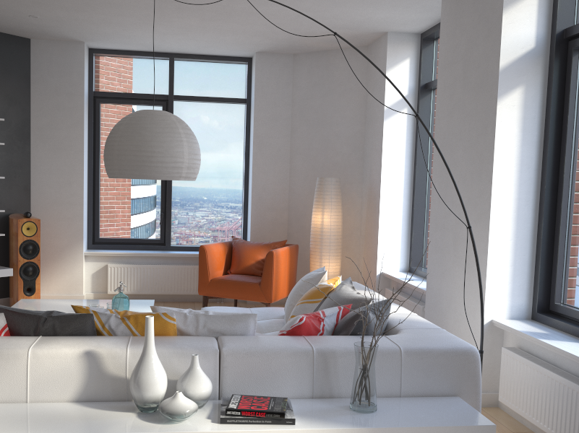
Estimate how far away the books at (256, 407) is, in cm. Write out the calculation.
Edge pixels: (226, 406), (286, 410)
Actual size ≈ 24.9 cm
Size in pixels = √((286 − 226)² + (410 − 406)²) = 60 px
Focal length ≈ 640 px
Depth = focal length × actual size / size in pixels = 640 × 24.9 / 60 = 265.6 cm
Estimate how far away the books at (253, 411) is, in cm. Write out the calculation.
Edge pixels: (220, 409), (293, 410)
Actual size ≈ 30.3 cm
Size in pixels = √((293 − 220)² + (410 − 409)²) = 73 px
Depth = focal length × actual size / size in pixels = 640 × 30.3 / 73 = 265.6 cm
